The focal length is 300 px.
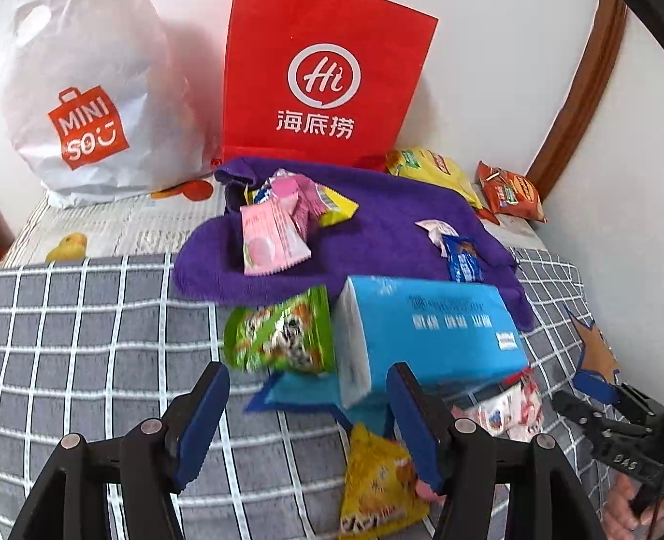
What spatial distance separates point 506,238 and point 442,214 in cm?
15.2

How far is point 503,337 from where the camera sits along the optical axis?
20.9cm

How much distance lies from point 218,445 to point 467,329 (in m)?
0.193

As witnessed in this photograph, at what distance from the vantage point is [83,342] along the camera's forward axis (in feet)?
0.557

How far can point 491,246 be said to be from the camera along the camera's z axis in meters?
0.341

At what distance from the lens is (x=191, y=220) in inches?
11.64

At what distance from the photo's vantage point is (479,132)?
1.626 ft

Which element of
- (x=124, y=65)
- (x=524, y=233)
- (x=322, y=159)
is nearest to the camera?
(x=124, y=65)

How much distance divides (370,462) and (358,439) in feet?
0.094

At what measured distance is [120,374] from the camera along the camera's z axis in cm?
16.5

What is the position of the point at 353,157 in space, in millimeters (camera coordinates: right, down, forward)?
(29, -149, 373)

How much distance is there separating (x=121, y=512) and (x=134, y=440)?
0.139 meters

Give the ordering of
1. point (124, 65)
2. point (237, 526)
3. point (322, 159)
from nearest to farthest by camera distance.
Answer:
point (237, 526)
point (124, 65)
point (322, 159)

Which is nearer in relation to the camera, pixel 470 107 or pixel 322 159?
pixel 322 159

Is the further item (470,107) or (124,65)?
(470,107)

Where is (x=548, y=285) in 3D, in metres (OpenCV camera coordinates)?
(0.351, 0.018, 0.386)

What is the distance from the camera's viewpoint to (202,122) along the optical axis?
1.046ft

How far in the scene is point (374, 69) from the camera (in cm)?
28.6

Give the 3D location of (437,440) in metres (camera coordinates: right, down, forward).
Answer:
(0.029, 0.045, 0.067)

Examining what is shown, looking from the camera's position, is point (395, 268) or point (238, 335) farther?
point (395, 268)

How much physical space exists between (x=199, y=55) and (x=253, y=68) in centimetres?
12.1

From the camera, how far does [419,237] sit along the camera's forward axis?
362 millimetres

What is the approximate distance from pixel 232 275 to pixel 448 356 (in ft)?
0.540
